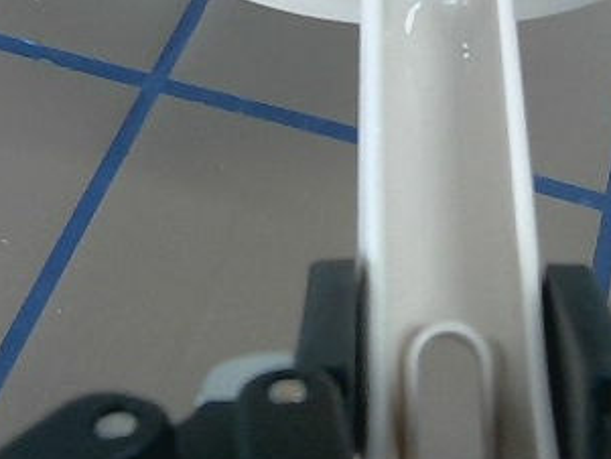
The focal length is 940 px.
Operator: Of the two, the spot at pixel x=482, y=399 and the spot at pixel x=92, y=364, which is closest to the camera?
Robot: The spot at pixel x=482, y=399.
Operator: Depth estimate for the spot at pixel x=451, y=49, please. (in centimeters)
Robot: 17.5 cm.
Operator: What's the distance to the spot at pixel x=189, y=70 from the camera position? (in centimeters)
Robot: 54.3 cm.
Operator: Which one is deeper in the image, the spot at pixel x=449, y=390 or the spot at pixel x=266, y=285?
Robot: The spot at pixel x=266, y=285.
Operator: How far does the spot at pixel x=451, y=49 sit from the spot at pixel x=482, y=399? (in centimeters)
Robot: 6.6 cm.
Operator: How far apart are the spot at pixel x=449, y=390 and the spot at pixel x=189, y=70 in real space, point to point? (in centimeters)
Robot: 42.0 cm.
